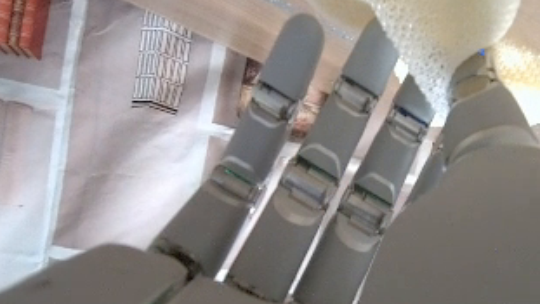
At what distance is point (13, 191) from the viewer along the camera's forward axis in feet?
1.982

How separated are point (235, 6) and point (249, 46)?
12.4 centimetres

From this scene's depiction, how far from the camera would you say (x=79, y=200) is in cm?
60.5

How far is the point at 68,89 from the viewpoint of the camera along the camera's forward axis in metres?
0.598

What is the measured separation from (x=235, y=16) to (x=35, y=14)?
1.017 ft

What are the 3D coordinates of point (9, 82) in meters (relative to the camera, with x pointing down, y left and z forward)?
(-0.075, 0.321, 0.598)

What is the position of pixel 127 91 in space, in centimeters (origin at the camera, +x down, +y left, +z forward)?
(-7.1, 18.4, 59.8)

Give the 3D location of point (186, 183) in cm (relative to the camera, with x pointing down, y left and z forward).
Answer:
(4.5, 11.4, 60.0)

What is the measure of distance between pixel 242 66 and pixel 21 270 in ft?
1.321

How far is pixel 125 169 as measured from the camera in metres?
0.602

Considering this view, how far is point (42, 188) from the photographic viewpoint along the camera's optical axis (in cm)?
60.4

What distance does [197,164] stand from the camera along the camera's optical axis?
59.8 cm

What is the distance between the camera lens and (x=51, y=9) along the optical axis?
1.943 feet

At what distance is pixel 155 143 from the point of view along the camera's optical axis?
60.0 centimetres

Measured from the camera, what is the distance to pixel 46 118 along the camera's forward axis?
1.967 feet
